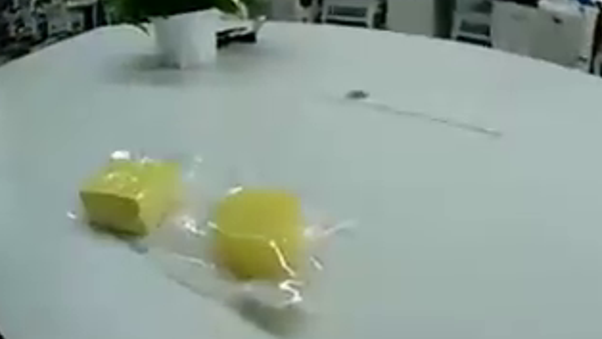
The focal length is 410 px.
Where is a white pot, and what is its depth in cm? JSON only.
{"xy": [183, 35], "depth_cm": 80.5}
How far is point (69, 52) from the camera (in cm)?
128.5
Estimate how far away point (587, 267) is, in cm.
30.2
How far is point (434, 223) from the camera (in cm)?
36.8
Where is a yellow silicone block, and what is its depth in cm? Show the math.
Location: (259, 230)
Endpoints: (215, 234), (303, 234)
Size in pixels = 303 - 215 = 88 px
Physical size ~ 6.9 cm
Distance = focal length * physical size / size in pixels = 410 * 6.9 / 88 = 32.1 cm
